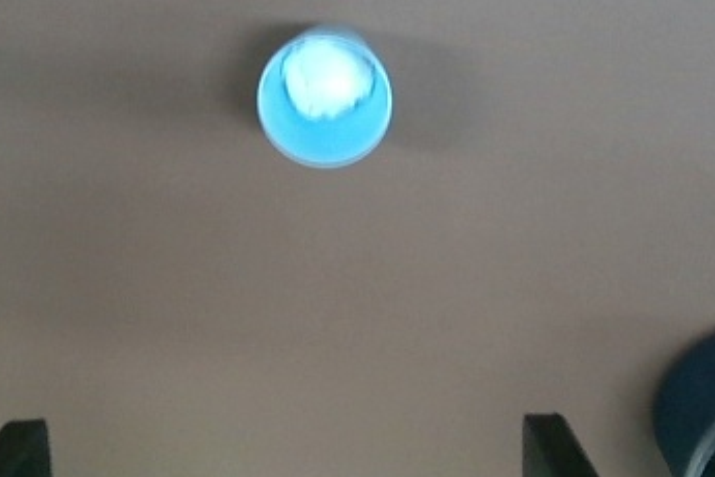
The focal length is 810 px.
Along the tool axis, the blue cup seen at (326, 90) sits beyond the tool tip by 0.36 metres.
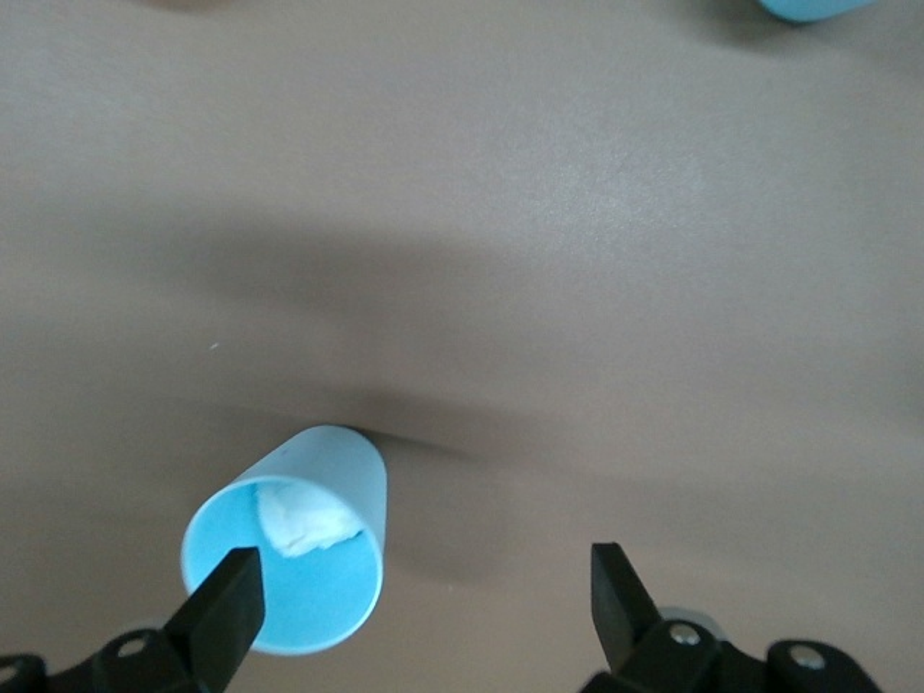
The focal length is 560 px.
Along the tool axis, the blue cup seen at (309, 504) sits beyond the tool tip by 0.10 metres.
